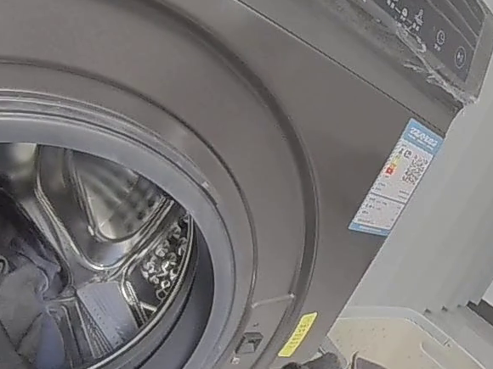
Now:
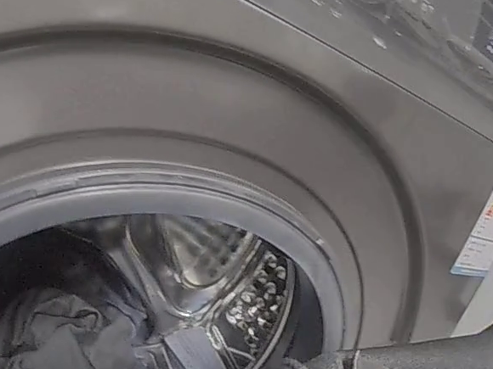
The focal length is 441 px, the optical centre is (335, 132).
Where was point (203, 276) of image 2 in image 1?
[119, 230]
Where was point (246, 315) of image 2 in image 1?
[158, 270]
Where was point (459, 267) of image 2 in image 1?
[358, 224]
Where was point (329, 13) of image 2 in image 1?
out of view
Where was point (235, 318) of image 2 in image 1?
[148, 273]
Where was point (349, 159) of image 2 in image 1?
[238, 102]
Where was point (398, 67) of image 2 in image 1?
[288, 13]
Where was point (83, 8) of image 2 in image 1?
out of view
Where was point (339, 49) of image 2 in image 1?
out of view
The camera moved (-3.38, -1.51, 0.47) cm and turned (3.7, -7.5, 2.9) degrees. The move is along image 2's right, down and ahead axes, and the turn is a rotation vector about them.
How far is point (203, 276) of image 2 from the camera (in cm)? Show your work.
In image 1: (119, 230)
Lens distortion: too large to triangulate
Estimated depth ≈ 60.3 cm
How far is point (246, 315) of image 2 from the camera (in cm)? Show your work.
In image 1: (158, 270)
Lens distortion: too large to triangulate
Estimated depth ≈ 58.9 cm
